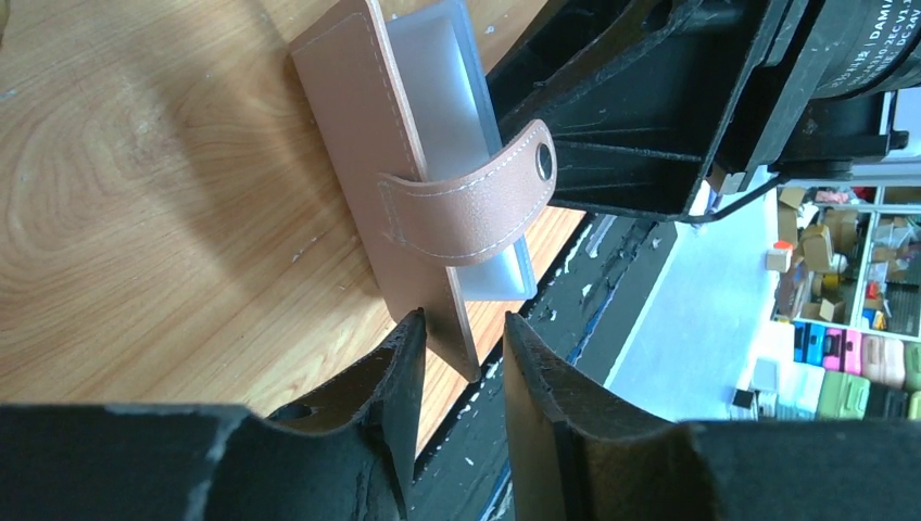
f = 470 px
1. Report fingertip-to-brown wallet near 439,225 range. Round it.
5 cm, roughly.
